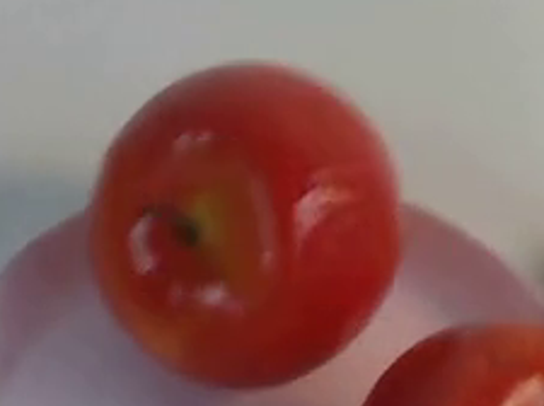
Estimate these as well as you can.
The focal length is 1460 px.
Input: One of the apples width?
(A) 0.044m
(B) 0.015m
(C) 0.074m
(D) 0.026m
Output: C
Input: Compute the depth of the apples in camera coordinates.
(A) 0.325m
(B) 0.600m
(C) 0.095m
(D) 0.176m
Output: A
